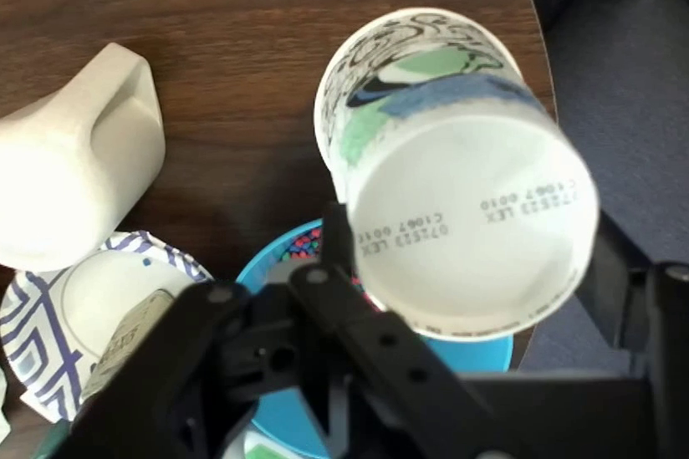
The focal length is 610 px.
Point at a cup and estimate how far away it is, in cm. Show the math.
Position in the image: (463, 181)
Edges: (346, 205), (565, 138)
Size in pixels = √((565 − 346)² + (205 − 138)²) = 229 px
Actual size ≈ 5.5 cm
Depth = focal length × actual size / size in pixels = 610 × 5.5 / 229 = 14.7 cm
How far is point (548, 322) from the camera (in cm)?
125.6
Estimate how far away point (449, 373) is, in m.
0.087
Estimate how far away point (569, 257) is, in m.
0.155
